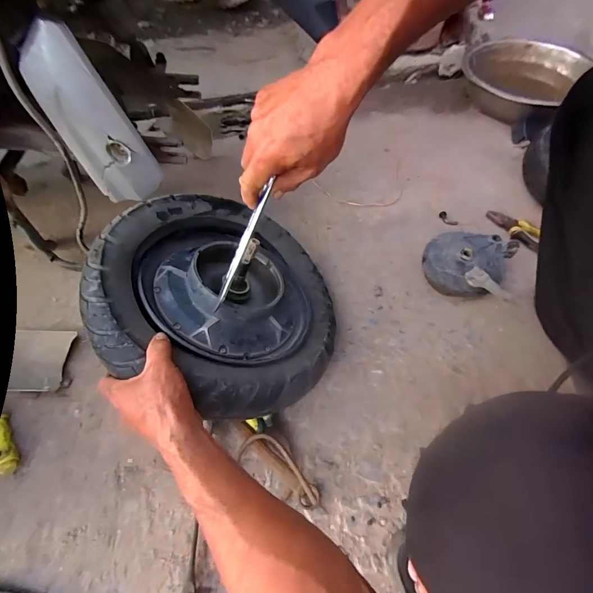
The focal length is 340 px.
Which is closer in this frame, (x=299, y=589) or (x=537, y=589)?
(x=537, y=589)

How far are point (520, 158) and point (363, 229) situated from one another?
50.5 centimetres

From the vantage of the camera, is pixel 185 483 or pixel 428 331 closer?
pixel 185 483

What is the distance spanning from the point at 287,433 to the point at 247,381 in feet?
0.572

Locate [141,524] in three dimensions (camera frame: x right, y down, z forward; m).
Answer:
(-0.223, 0.326, 0.491)

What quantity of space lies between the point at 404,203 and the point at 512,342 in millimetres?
396

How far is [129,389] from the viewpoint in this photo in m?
0.372

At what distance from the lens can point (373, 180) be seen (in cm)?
83.5

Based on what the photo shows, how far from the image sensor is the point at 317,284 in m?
0.636

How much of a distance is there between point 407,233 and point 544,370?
37.6cm

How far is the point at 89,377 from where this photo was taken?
0.595 metres

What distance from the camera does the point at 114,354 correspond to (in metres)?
0.395

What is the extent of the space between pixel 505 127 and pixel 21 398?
4.299ft

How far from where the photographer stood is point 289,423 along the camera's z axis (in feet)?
1.831

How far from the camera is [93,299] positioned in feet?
1.350

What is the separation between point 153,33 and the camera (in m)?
1.407

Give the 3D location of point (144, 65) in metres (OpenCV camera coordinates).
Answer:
(-0.297, -0.452, 0.669)

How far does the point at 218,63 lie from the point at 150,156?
993 mm

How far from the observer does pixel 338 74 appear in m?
0.274

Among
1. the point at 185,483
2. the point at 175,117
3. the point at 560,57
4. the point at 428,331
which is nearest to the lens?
the point at 185,483

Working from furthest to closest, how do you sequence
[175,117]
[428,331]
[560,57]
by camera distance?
[560,57] → [175,117] → [428,331]

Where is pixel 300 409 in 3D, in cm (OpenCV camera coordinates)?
(0.7, 18.7, 56.9)

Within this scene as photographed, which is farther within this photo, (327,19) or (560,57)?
(560,57)
